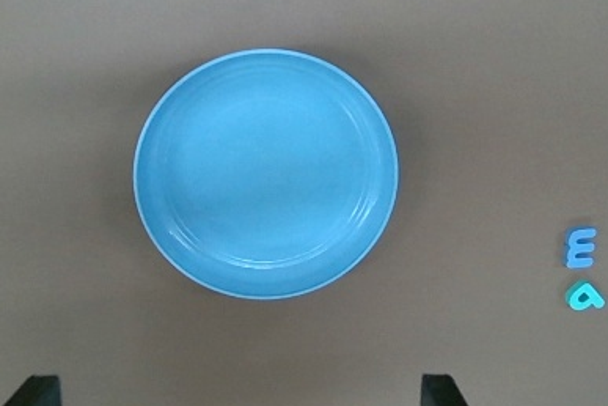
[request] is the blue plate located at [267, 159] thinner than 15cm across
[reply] no
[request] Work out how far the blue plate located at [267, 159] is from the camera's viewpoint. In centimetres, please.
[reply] 47.1cm
